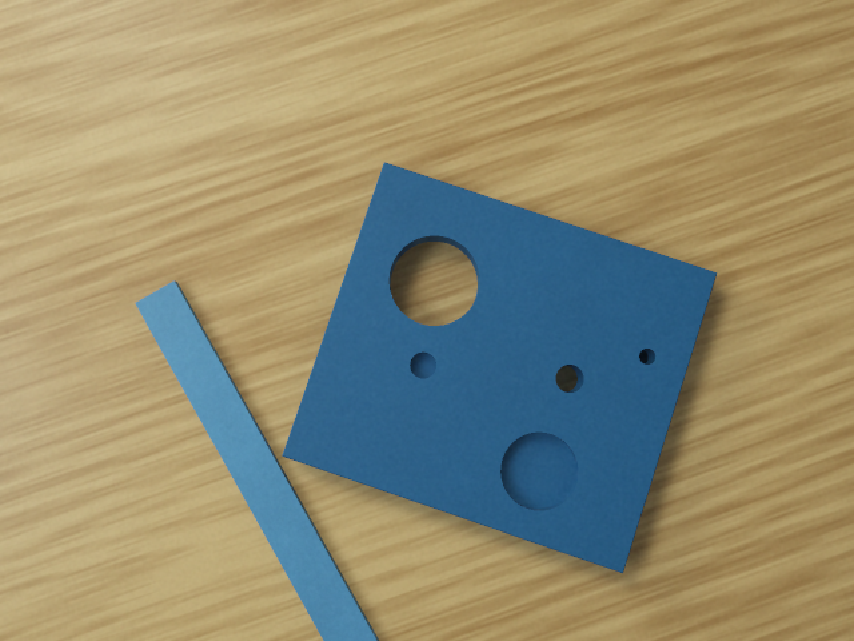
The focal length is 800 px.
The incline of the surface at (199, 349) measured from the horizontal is 0°.
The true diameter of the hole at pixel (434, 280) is 4 cm.
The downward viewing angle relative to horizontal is 86°.
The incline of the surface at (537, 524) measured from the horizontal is 0°.
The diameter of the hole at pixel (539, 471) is 4 cm.
